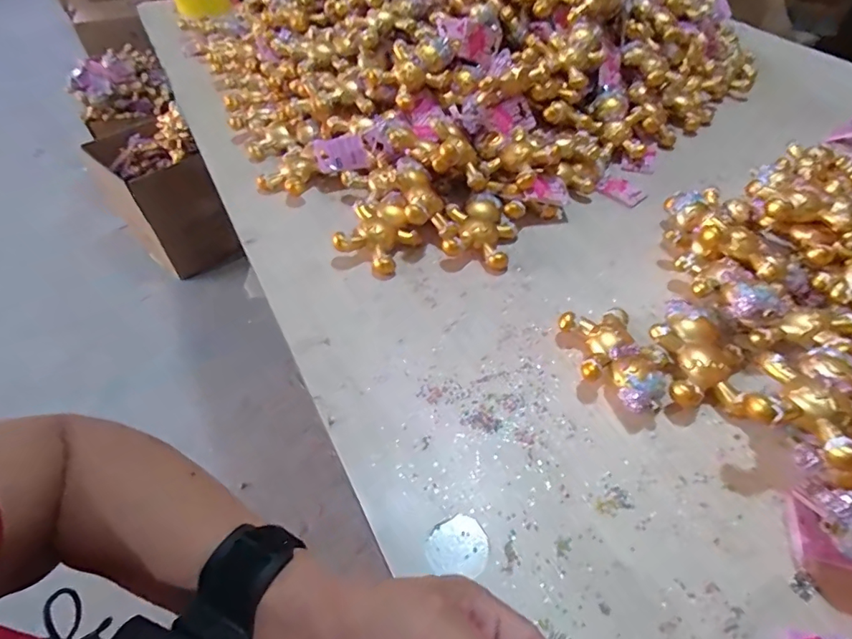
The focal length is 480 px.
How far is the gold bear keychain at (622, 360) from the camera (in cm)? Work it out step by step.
Endpoints: (567, 311), (660, 410)
Physical size ≈ 12.3 cm
Apparent size = √((660 − 567)² + (410 − 311)²) = 136 px
Distance = focal length × physical size / apparent size = 480 × 12.3 / 136 = 43.4 cm
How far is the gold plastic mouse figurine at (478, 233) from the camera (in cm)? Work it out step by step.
Endpoints: (445, 211), (516, 234)
Physical size ≈ 8.6 cm
Apparent size = √((516 − 445)² + (234 − 211)²) = 75 px
Distance = focal length × physical size / apparent size = 480 × 8.6 / 75 = 55.0 cm
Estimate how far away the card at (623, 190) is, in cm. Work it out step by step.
Endpoints: (600, 180), (642, 200)
Physical size ≈ 6.2 cm
Apparent size = √((642 − 600)² + (200 − 180)²) = 47 px
Distance = focal length × physical size / apparent size = 480 × 6.2 / 47 = 63.3 cm
